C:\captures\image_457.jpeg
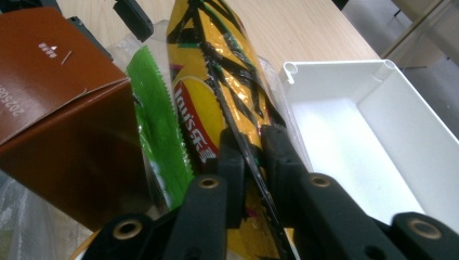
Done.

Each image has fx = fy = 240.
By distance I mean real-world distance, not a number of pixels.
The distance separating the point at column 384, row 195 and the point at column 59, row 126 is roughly 37.0 cm.
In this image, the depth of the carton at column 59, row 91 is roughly 7.7 cm.
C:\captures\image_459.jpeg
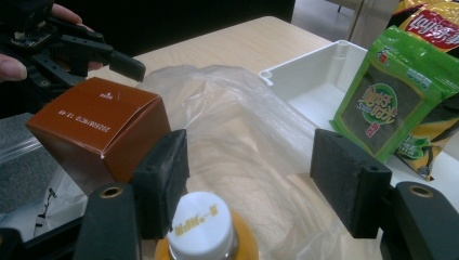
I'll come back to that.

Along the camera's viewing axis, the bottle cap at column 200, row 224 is 10.1 cm out.
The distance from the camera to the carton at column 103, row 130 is 11.2 cm.
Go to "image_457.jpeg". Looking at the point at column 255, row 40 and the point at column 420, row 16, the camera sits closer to the point at column 255, row 40.
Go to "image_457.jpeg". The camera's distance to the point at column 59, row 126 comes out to 7.6 cm.
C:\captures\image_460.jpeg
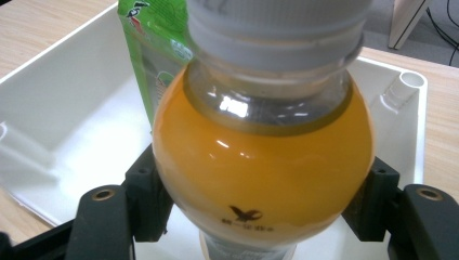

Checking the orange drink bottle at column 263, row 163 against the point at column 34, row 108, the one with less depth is the orange drink bottle at column 263, row 163.
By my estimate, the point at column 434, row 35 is 141.4 cm from the camera.
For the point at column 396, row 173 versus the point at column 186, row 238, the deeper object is the point at column 186, row 238.
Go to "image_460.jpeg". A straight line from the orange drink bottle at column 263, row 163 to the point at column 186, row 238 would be 15.8 cm long.
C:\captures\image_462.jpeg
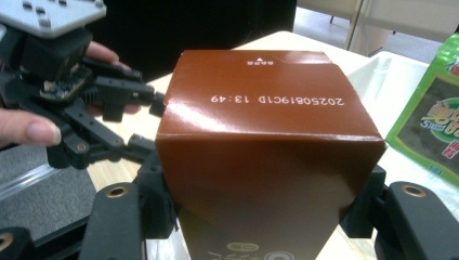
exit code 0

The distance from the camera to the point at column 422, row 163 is 29.0 cm.
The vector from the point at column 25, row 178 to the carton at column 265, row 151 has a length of 152.7 cm.
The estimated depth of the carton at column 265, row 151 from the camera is 5.9 cm.
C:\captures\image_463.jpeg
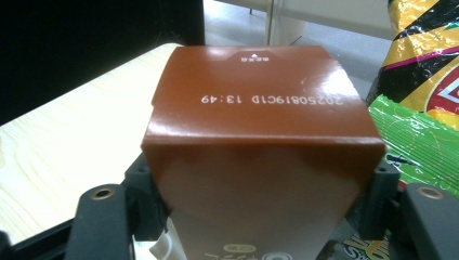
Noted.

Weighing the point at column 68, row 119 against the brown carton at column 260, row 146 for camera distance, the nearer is the brown carton at column 260, row 146.
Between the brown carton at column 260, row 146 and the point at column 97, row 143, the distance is 30.7 cm.
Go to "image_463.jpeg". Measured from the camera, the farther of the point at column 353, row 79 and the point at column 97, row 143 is the point at column 353, row 79.
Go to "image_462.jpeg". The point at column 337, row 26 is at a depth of 240.4 cm.
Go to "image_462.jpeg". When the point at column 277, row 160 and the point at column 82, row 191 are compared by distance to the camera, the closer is the point at column 277, row 160.
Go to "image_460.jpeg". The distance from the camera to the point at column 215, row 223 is 6.2 cm.
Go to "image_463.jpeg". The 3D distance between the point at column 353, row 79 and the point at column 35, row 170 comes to 171.7 cm.
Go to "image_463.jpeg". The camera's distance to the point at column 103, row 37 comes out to 107.7 cm.
